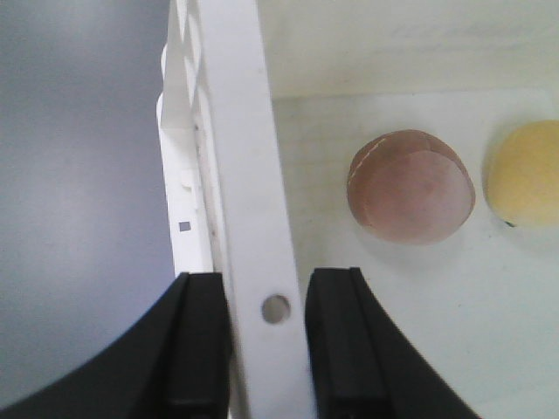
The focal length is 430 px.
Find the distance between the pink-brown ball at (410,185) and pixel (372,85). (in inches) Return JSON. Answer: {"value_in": 3.9}
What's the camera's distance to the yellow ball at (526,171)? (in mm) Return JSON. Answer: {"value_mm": 332}
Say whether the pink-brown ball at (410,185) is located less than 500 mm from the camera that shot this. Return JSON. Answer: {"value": true}
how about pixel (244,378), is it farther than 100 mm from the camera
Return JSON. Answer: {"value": false}
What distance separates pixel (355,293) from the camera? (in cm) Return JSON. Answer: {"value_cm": 9.2}
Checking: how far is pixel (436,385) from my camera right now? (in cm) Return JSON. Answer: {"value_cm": 6.9}
